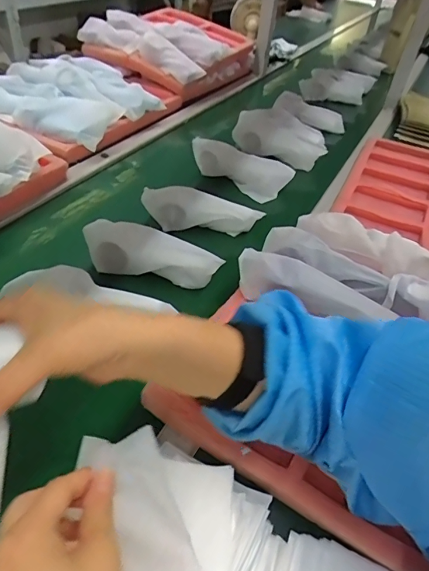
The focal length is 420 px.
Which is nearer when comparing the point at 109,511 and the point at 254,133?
the point at 109,511

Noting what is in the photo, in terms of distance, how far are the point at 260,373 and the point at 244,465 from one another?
0.115 metres

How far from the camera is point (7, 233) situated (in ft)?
2.151

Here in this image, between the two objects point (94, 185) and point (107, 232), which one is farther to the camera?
point (94, 185)

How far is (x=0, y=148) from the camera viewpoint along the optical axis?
2.254 ft

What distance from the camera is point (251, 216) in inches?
26.91

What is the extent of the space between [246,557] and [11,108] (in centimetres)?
87.1

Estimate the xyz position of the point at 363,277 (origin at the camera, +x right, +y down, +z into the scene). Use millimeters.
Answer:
(191, -11, 535)

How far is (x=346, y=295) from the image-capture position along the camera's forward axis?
0.511 m

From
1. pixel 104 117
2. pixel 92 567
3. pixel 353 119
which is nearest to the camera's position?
pixel 92 567

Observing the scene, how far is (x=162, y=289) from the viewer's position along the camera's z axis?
0.600m

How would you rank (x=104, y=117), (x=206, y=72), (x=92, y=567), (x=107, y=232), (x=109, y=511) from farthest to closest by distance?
(x=206, y=72) → (x=104, y=117) → (x=107, y=232) → (x=109, y=511) → (x=92, y=567)

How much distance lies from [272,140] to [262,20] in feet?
1.877

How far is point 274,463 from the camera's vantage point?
38.4 cm

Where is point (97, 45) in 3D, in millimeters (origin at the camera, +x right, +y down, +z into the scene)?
(-297, -613, 1066)

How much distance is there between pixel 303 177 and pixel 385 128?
359 millimetres

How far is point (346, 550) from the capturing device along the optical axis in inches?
13.93

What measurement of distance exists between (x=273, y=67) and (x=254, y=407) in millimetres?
1417

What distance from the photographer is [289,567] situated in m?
0.340

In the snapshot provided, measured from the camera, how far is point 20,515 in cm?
23.7

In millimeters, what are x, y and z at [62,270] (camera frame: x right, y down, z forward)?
(-188, -19, 515)

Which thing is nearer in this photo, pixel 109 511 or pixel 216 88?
pixel 109 511

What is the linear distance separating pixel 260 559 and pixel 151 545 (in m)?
0.112
